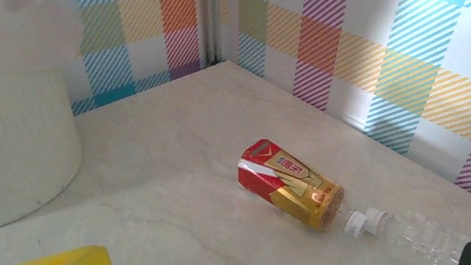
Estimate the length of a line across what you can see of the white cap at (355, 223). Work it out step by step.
Actual span ≈ 3.0 cm
Endpoints: (350, 235), (361, 212)
Apparent span = √((361 − 350)² + (235 − 212)²) = 25 px
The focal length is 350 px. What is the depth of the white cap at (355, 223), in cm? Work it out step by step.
Distance = focal length × actual span ÷ apparent span = 350 × 3.0 ÷ 25 = 42.0 cm
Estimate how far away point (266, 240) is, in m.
0.443
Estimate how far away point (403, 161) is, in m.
0.584
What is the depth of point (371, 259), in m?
0.433
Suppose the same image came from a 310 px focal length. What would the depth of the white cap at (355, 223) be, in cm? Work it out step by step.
Distance = focal length × actual span ÷ apparent span = 310 × 3.0 ÷ 25 = 37.2 cm
